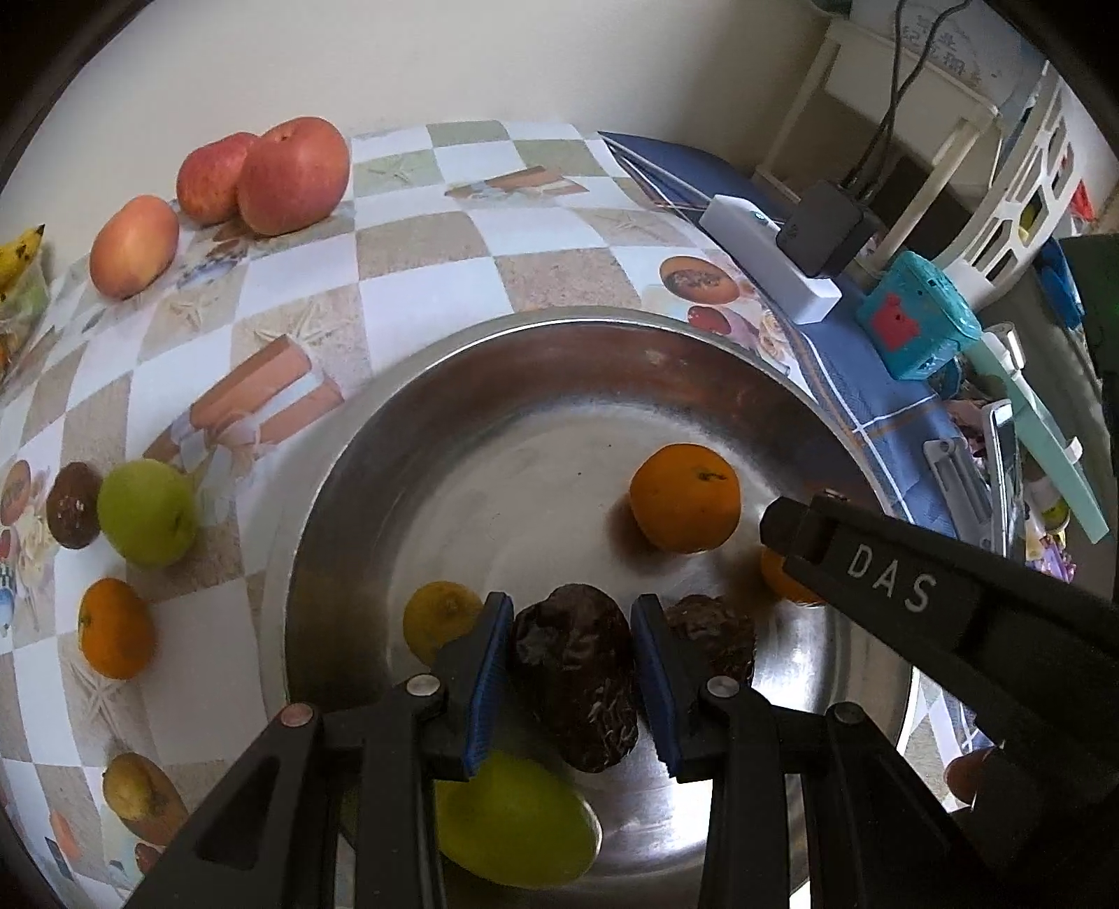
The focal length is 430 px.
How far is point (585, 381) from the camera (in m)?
0.17
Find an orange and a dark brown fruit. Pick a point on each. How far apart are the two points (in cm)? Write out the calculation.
Orange: at (685, 503), depth: about 13.3 cm
Dark brown fruit: at (568, 645), depth: about 10.2 cm
Gap across the image: about 5.1 cm
Depth gap = 13.3 - 10.2 = 3.1 cm
Distance = sqrt(gap across the image^2 + depth gap^2) = sqrt(5.1^2 + 3.1^2) = 6.0 cm
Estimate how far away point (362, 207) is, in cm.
21.1
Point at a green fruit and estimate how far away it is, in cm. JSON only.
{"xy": [515, 825], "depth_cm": 8.0}
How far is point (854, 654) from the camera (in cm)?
14.8
